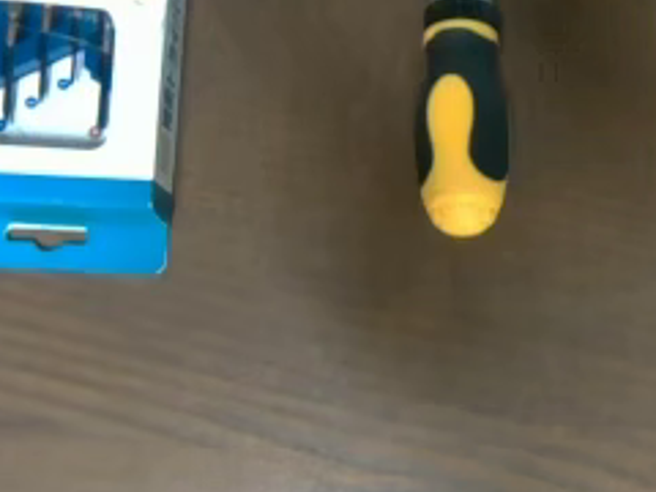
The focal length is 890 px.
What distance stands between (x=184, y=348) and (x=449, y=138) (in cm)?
10.9

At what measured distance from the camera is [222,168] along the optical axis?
31.0 cm

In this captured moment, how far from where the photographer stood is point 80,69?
0.301 metres

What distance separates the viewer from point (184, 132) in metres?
0.314

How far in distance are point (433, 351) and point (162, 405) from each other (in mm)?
88

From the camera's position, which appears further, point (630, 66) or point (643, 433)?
point (630, 66)

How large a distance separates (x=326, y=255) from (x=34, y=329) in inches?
3.72

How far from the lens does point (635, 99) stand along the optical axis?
30.0 centimetres

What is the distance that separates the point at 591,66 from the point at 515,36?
2.8 centimetres

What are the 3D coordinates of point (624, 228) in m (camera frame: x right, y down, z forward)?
(0.100, -0.007, 0.292)

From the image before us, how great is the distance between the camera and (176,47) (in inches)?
12.08

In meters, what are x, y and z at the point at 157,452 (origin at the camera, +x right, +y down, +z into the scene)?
(-0.053, 0.066, 0.296)

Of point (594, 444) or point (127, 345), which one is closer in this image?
point (594, 444)

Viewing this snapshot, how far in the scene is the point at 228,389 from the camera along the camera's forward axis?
29.7 cm

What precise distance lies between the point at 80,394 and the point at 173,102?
97 millimetres

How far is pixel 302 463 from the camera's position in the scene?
29.0 cm

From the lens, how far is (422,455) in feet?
0.940

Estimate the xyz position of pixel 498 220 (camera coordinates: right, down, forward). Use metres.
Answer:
(0.058, -0.009, 0.298)

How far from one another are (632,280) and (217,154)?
0.144m

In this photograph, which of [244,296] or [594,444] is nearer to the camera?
[594,444]

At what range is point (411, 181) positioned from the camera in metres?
0.303
